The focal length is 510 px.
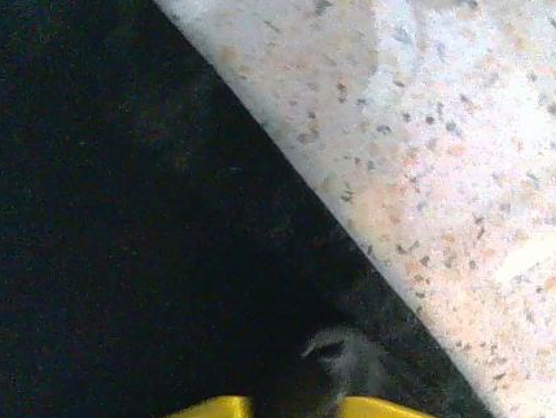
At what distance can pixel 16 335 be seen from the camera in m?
0.119

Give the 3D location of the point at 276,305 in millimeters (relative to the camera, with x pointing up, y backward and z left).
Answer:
(-23, -119, 0)

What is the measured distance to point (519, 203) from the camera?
0.115 m

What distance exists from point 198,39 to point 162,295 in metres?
0.057

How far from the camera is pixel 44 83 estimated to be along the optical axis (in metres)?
0.103

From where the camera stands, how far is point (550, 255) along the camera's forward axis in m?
0.119

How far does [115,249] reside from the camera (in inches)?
4.49

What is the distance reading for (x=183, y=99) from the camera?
10.5 centimetres

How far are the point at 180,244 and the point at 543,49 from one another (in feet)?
0.286

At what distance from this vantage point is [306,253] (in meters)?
0.116

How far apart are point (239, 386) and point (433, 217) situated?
0.063 m

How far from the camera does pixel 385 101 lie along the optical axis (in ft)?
0.357

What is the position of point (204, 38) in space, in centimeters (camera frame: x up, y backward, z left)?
(3.5, -10.6, 1.5)

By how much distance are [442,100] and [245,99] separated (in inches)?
1.65

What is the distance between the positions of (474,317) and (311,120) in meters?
0.065

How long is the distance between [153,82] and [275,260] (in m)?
0.046

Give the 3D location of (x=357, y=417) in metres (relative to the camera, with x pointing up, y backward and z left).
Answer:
(-0.034, -0.081, -0.013)

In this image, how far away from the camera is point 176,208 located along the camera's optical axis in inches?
4.41
